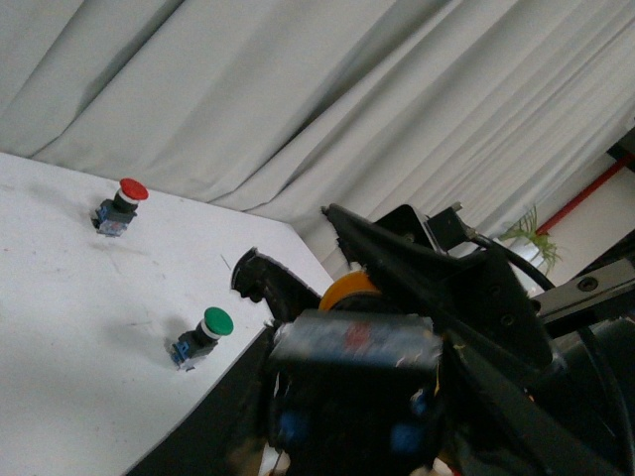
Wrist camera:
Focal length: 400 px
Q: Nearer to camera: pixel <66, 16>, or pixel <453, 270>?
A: Should be pixel <453, 270>.
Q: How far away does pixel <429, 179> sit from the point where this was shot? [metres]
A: It's about 1.257 metres away.
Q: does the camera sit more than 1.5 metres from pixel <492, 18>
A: No.
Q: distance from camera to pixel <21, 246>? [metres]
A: Estimated at 0.416 metres.
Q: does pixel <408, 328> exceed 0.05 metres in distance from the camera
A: Yes.
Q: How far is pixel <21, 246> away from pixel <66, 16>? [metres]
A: Roughly 0.238 metres.
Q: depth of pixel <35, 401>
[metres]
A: About 0.322 metres from the camera.
